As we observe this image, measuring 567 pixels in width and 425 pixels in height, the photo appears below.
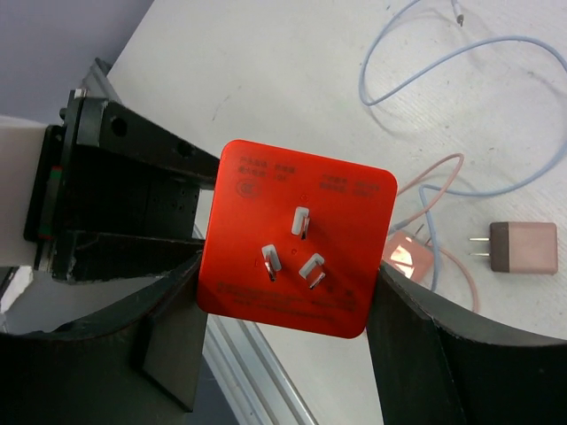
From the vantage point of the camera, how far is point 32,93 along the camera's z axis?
0.600 m

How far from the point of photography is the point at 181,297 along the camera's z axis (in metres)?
0.102

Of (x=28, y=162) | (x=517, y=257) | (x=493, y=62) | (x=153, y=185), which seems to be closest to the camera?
(x=28, y=162)

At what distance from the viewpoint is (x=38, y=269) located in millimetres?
144

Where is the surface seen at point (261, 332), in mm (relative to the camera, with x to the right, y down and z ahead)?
(-34, 135, 409)

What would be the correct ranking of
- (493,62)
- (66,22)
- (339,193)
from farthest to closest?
1. (66,22)
2. (493,62)
3. (339,193)

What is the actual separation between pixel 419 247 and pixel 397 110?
143mm

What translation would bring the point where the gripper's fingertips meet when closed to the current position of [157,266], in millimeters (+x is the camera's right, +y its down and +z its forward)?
(-61, 5, 14)

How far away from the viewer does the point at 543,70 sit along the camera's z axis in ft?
0.962

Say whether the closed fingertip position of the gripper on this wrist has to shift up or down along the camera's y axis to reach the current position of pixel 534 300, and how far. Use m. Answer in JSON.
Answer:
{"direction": "down", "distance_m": 0.050}

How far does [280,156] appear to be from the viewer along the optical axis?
0.370 feet

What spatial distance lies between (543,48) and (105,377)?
38.3 centimetres

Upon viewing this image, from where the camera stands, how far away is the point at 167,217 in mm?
198

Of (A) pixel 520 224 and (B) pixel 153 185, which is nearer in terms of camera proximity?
(B) pixel 153 185

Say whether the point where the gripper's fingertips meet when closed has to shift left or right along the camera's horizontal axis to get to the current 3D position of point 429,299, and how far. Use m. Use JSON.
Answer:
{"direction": "right", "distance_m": 0.038}

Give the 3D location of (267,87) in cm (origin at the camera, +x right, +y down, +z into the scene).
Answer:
(-2.9, -16.4, 43.5)

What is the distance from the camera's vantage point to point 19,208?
135mm

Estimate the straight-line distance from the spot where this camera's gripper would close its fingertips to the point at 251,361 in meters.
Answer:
0.303

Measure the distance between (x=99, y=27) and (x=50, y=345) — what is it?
2.291 feet

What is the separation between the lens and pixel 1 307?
702 mm

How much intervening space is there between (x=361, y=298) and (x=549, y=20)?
329mm

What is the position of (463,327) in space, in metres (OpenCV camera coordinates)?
(0.035, 0.022, 0.071)

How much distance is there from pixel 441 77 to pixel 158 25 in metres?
0.455

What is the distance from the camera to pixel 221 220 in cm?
11.4

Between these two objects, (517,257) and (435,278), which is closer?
(517,257)

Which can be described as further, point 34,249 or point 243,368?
point 243,368

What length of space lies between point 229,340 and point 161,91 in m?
0.383
